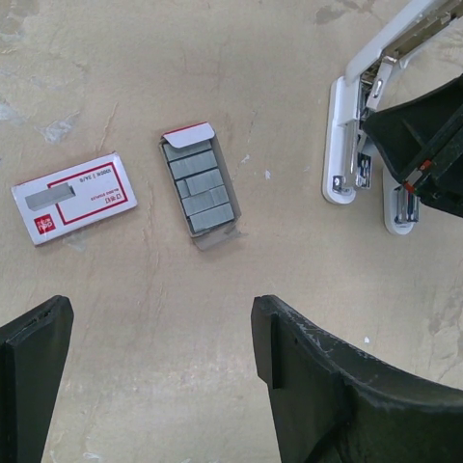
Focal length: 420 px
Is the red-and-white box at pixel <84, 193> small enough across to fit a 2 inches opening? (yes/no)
yes
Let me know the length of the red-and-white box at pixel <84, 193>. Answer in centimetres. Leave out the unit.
6.7
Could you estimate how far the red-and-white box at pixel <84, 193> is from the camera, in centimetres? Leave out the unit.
25.5
